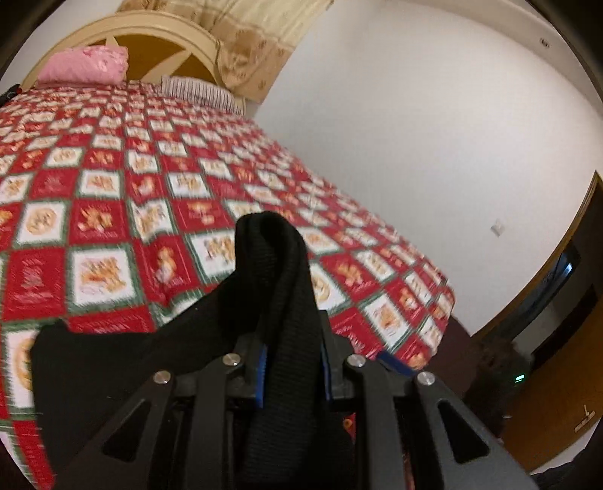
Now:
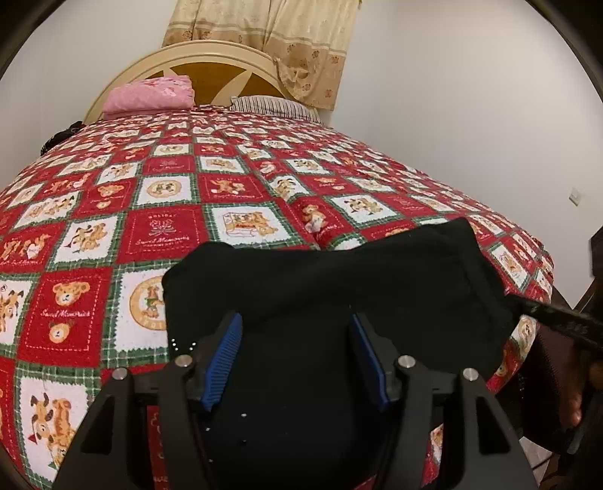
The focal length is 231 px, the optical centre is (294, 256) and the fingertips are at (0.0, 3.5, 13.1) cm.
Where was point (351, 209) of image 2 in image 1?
[207, 255]
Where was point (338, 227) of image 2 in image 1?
[184, 281]
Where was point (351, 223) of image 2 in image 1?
[199, 275]
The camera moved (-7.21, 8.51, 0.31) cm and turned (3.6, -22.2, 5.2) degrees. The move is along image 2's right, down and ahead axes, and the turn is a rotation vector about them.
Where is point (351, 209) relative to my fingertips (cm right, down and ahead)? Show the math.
In image 1: (207, 255)
Lens distortion: small
With the camera's turn undone = (207, 255) rotated by (-3.6, 22.2, -5.2) degrees = (301, 273)
Shift in y = 273 - 209 = 64 px
Pixels from centre = 273 - 256 = 17 px
Depth = (focal length * move down - pixels from centre * move ahead) / shift = (231 * 8.51 - 17 * 0.31) / 64 = (1965.81 - 5.27) / 64 = 1960.54 / 64 = 30.6 cm
Right of the camera: about 7.9 cm
Down from the camera: about -6.5 cm
Offset = (right, down, depth) - fingertips = (7.9, -6.5, 30.6) - (0.0, 3.5, 13.1) = (7.9, -10.0, 17.5) cm
Between the fingers? no
